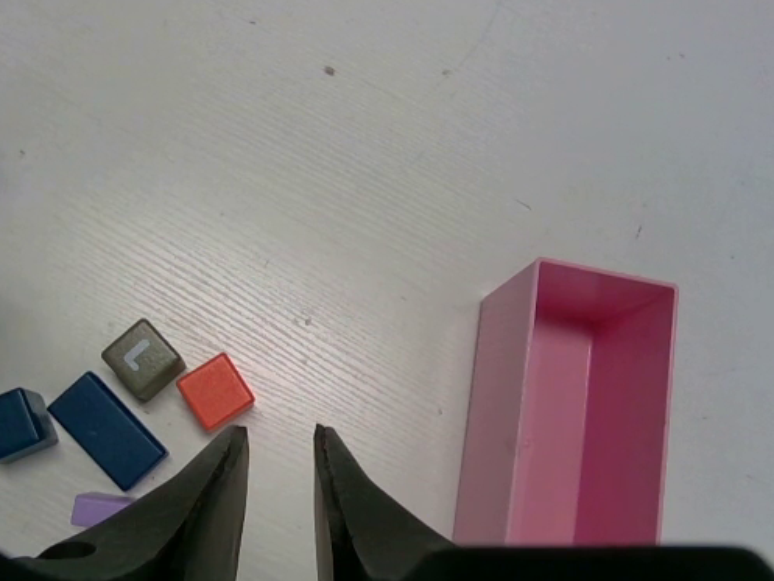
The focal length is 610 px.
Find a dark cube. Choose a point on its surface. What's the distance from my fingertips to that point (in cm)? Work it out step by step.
Where the fingertips would meet: pixel (279, 441), depth ≈ 14.9 cm
Dark cube: pixel (142, 359), depth ≈ 30.7 cm
Ahead = object depth - fingertip depth = 30.7 - 14.9 = 15.8 cm
Right of the fingertips ≈ -7.6 cm
Down from the fingertips ≈ -2.4 cm
Straight-line distance = √(ahead² + right² + down²) = √(15.8² + (-7.6)² + (-2.4)²) = 17.7 cm
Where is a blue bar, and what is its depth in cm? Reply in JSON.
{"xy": [106, 429], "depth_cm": 31.4}
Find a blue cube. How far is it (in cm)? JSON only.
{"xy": [7, 426], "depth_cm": 29.5}
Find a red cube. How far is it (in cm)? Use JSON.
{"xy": [217, 391], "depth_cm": 30.8}
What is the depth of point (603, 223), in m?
0.375
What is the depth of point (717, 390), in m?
0.366
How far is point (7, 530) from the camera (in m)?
0.315
